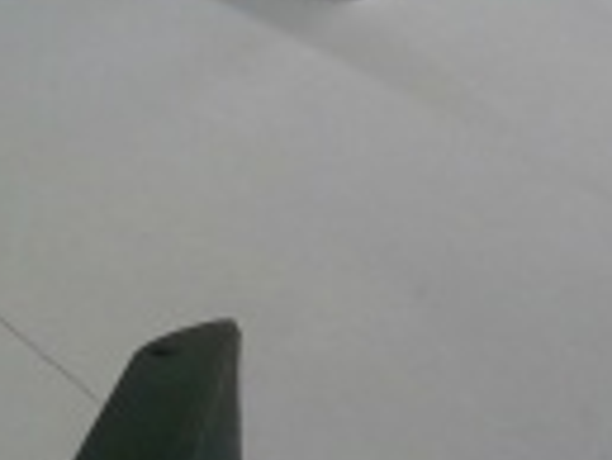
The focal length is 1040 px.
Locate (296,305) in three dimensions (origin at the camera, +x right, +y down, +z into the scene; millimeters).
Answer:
(-2, 15, 206)

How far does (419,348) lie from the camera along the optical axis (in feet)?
0.648

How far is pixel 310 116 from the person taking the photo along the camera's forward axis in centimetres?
24.7

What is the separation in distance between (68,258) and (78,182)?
0.90 inches

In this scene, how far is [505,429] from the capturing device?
7.26 inches

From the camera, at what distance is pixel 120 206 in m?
0.227

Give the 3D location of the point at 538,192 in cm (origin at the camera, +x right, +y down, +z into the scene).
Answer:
(5.1, -0.8, 22.7)

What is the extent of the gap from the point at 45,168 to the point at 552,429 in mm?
126

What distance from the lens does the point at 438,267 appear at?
212 millimetres

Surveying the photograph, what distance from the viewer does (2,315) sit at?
207 mm

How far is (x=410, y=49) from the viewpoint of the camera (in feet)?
0.864

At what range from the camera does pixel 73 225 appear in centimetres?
22.3

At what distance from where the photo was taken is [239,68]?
0.853 ft

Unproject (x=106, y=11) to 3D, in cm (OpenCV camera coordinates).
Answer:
(-5.1, -5.6, 27.8)

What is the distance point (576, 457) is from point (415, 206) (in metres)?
0.069
